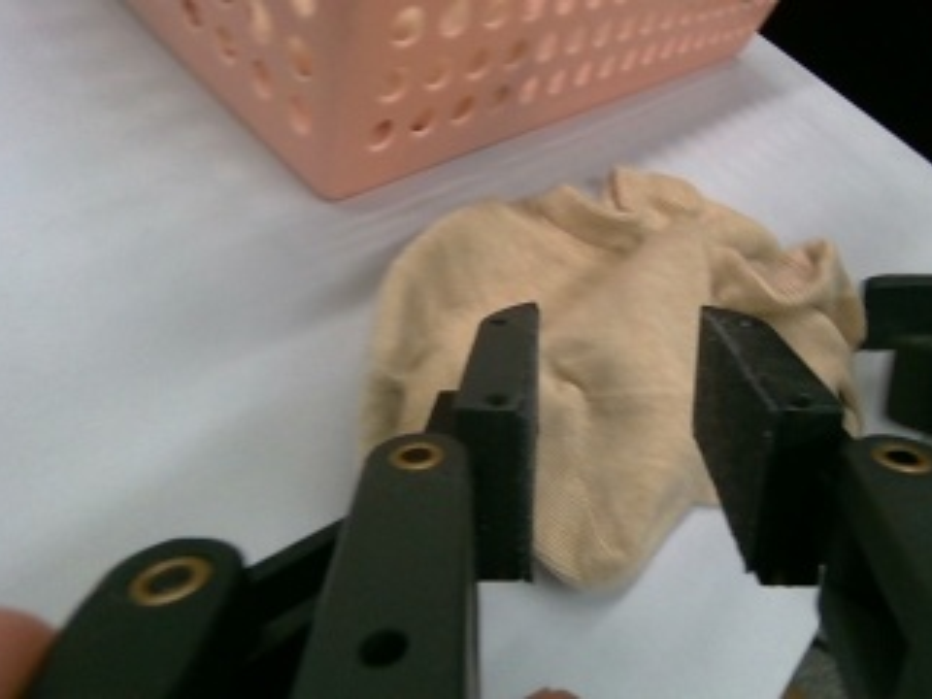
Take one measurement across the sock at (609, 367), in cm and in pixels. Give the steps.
Actual size ≈ 9.8 cm
Opposite edges: (499, 201), (701, 504)
Apparent size = √((701 − 499)² + (504 − 201)²) = 364 px
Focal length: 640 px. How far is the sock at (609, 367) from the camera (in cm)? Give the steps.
Distance from the camera = focal length × actual size ÷ apparent size = 640 × 9.8 ÷ 364 = 17.2 cm
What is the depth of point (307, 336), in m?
0.15
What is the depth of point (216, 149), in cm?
17.2
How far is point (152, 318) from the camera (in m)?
0.14
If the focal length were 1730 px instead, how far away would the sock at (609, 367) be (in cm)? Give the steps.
Distance from the camera = focal length × actual size ÷ apparent size = 1730 × 9.8 ÷ 364 = 46.6 cm
